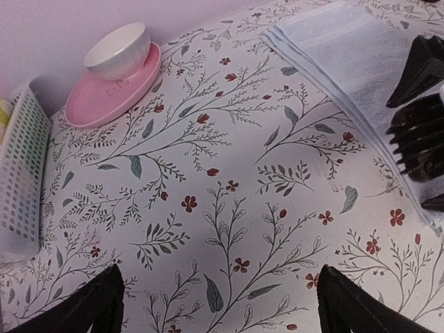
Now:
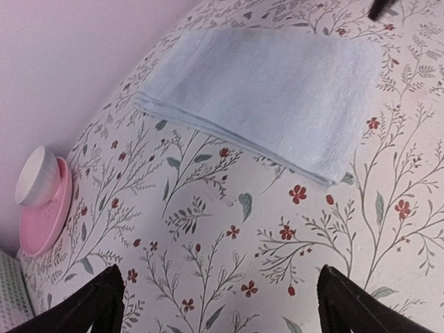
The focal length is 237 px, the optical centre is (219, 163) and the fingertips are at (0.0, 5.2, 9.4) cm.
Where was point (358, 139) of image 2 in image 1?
out of view
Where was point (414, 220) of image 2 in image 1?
out of view
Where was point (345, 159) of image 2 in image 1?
out of view
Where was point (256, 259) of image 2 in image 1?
[335, 255]
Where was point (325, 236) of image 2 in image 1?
[399, 269]
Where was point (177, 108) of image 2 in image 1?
[316, 65]
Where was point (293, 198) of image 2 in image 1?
[391, 218]
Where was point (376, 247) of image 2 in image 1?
[428, 302]
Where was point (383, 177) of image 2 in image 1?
out of view
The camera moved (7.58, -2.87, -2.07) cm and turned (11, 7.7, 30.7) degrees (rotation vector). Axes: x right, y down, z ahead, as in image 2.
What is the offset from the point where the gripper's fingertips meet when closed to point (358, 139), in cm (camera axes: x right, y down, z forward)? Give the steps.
In image 1: out of view, so can't triangulate
Estimated depth ≈ 19.7 cm
Right of the camera ≈ 13.1 cm
Down from the camera ≈ -2.2 cm
Offset = (right, down, depth) − fingertips = (13.1, -2.2, 19.7) − (0.0, 5.2, 9.4) = (13.1, -7.4, 10.3) cm
Is that point where the fingertips would close? no
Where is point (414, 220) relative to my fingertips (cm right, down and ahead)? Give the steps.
In image 1: out of view, so can't triangulate
Estimated depth ≈ 14.4 cm
Right of the camera ≈ 15.9 cm
Down from the camera ≈ 4.7 cm
Offset = (right, down, depth) − fingertips = (15.9, 4.7, 14.4) − (0.0, 5.2, 9.4) = (15.9, -0.5, 5.0) cm
Is that point where the fingertips would close? no
